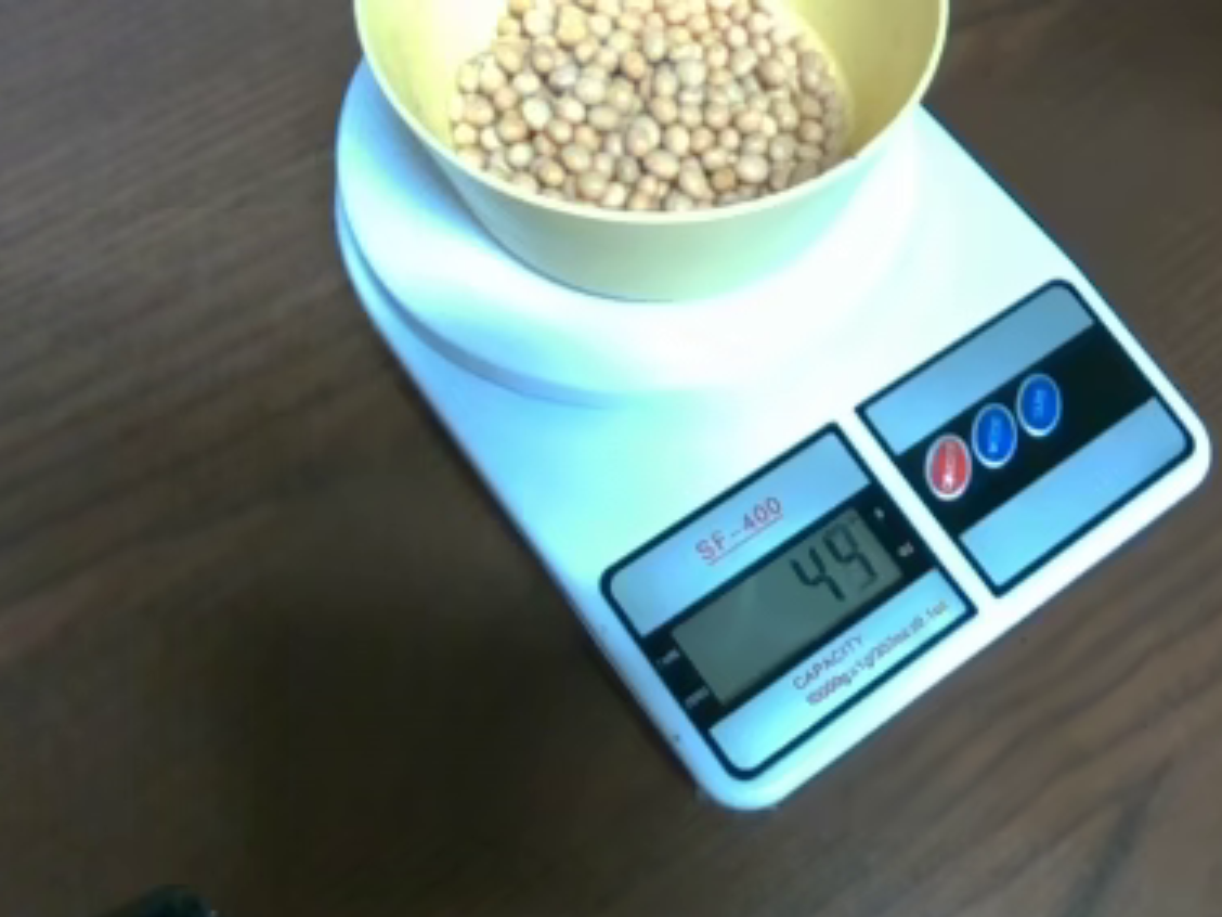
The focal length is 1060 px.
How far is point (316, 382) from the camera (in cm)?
26.9
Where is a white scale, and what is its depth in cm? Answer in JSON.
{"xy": [814, 466], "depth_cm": 24.4}
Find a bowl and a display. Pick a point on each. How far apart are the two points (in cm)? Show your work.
Bowl: at (619, 255), depth: about 20.9 cm
Display: at (830, 573), depth: about 23.9 cm
Difference in the image plane: about 7.7 cm
Depth difference = 23.9 - 20.9 = 3.0 cm
Total distance = sqrt(difference in the image plane^2 + depth difference^2) = sqrt(7.7^2 + 3.0^2) = 8.3 cm
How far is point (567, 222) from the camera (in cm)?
19.7
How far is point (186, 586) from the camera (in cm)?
24.9
